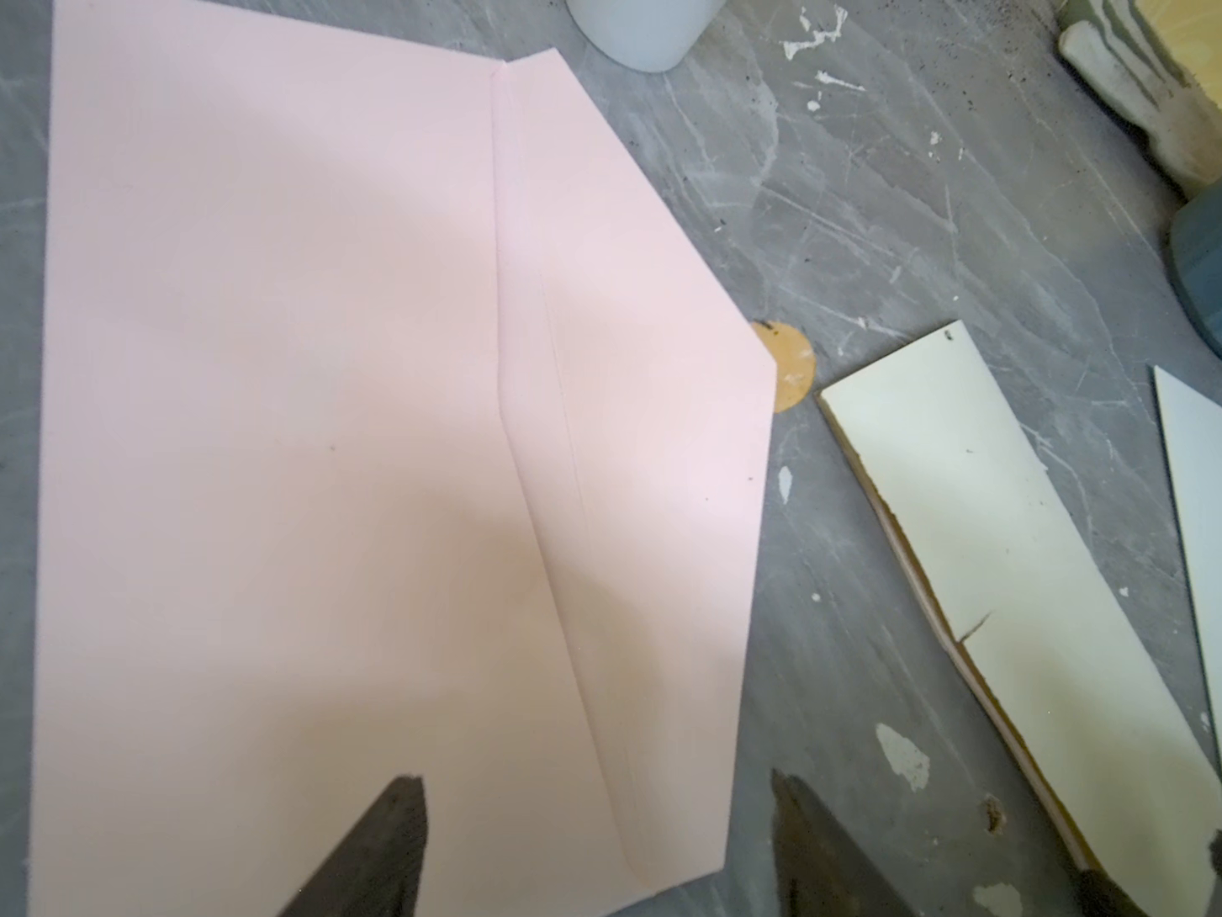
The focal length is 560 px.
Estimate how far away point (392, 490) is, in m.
0.130
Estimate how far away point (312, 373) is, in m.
0.130
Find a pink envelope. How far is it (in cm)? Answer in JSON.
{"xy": [412, 369], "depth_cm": 14.0}
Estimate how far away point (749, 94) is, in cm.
22.0
